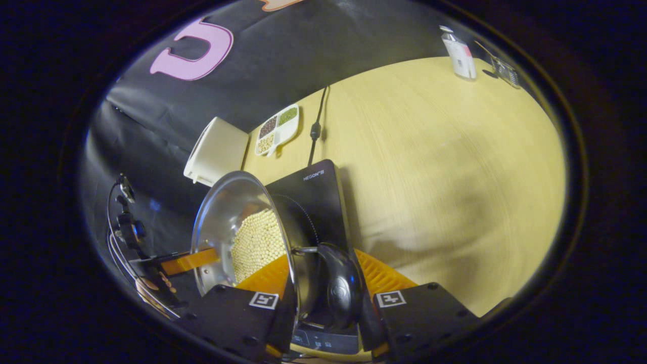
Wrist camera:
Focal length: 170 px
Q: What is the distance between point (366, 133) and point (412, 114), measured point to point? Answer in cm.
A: 9.9
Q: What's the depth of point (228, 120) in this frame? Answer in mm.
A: 458
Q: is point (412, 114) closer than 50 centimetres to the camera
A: yep
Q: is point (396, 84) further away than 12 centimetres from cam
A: yep
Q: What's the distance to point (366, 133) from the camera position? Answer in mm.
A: 275
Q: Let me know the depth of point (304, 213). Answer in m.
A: 0.216
